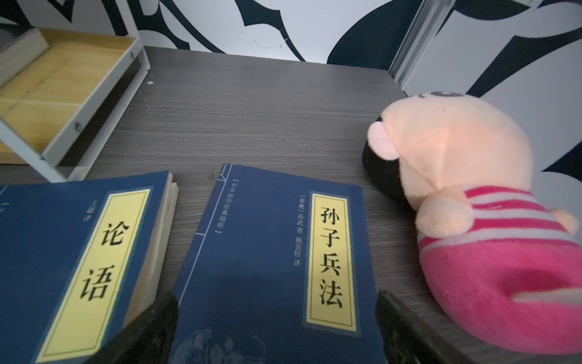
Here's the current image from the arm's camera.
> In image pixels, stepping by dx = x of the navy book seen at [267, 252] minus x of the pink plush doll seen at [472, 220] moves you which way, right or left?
Left
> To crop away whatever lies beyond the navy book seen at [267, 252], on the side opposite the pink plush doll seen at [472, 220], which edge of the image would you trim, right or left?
Left
